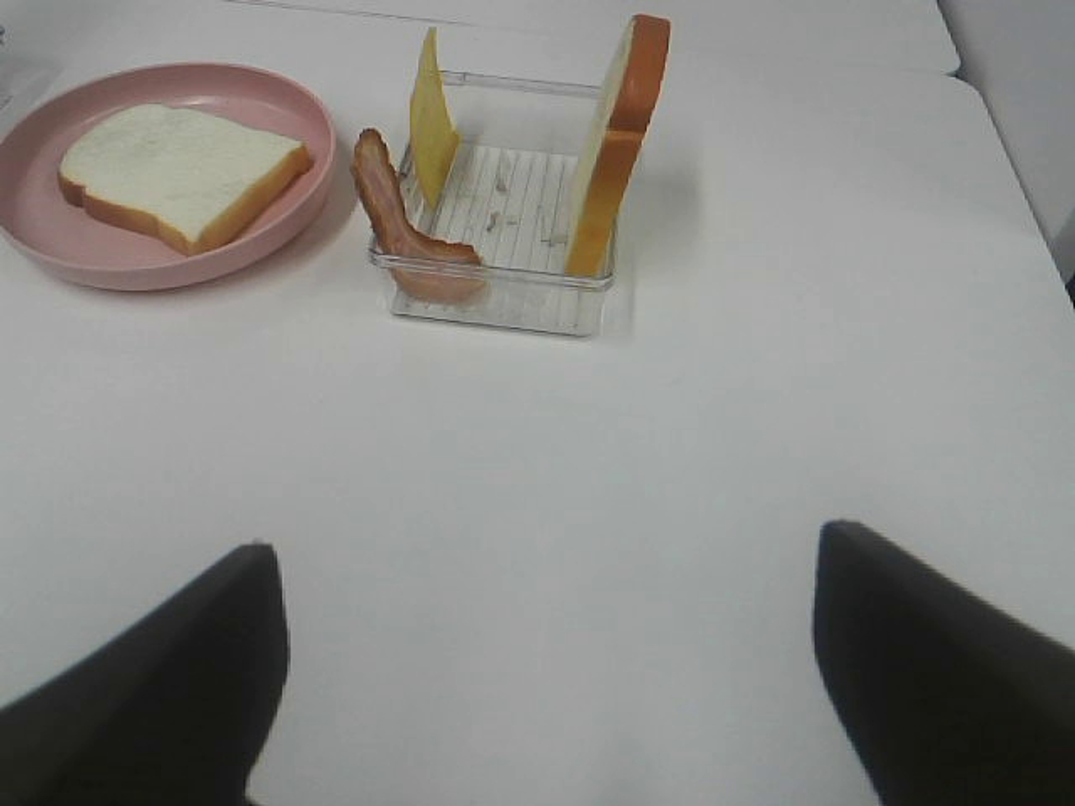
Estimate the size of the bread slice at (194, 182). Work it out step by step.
Actual size ≈ 12.8 cm
Edges: (73, 145), (267, 205)
Size in pixels = √((267 − 73)² + (205 − 145)²) = 203 px
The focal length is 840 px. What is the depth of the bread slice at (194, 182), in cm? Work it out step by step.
Distance from the camera = focal length × actual size / size in pixels = 840 × 12.8 / 203 = 53.0 cm
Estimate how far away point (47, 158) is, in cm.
53.9
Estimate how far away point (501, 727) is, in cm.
33.6
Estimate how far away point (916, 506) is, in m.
0.412
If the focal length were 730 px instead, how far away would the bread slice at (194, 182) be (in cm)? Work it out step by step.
Distance from the camera = focal length × actual size / size in pixels = 730 × 12.8 / 203 = 46.0 cm
